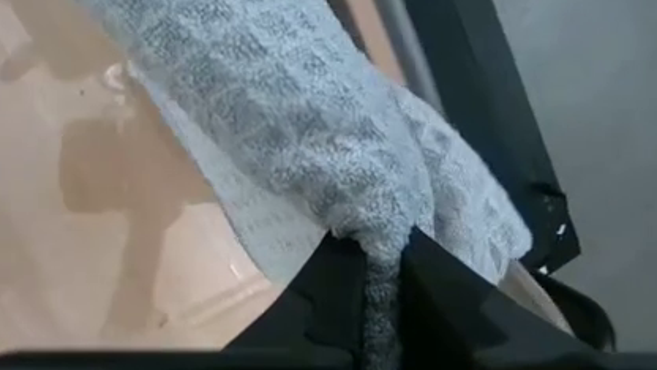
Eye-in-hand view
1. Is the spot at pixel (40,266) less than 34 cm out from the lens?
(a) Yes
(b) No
a
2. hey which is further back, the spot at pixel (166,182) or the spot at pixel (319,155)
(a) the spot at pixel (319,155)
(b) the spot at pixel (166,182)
b
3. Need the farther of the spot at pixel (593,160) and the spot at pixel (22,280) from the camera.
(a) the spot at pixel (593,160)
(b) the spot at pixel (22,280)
a
